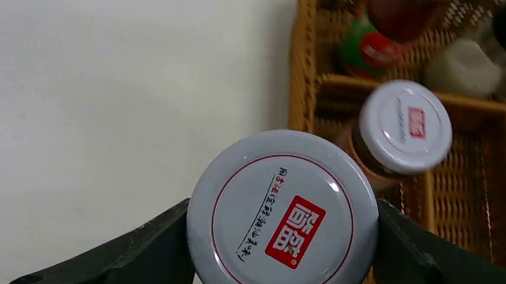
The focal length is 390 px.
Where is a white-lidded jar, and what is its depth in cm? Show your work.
Pixel: (281, 225)
Edges: (187, 227), (377, 227)
Span in pixels = 377 − 187 = 190 px
Actual span ≈ 5.9 cm
Distance = focal length × actual span / span in pixels = 390 × 5.9 / 190 = 12.1 cm
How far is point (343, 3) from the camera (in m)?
0.373
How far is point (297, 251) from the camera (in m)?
0.123
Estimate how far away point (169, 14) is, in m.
0.352
